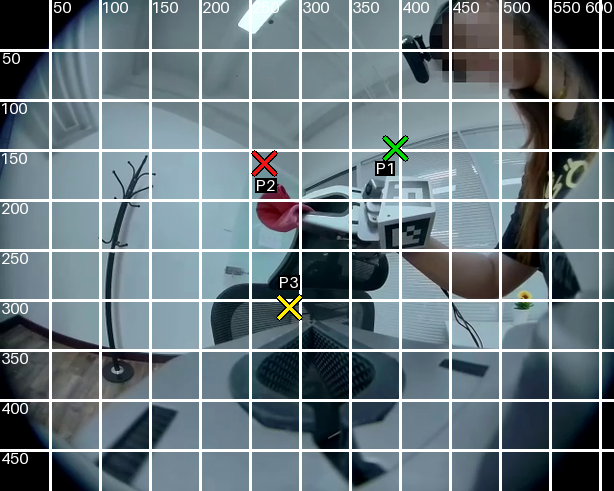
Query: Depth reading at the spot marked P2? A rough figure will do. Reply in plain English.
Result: The camera is 171 centimeters from the spot marked P2.
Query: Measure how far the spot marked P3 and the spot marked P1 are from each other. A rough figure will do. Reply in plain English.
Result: Roughly 170 centimeters in a straight line.
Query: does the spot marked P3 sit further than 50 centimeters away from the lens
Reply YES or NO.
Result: NO
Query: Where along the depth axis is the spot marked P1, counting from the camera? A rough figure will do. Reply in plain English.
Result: Somewhere near 118 centimeters.
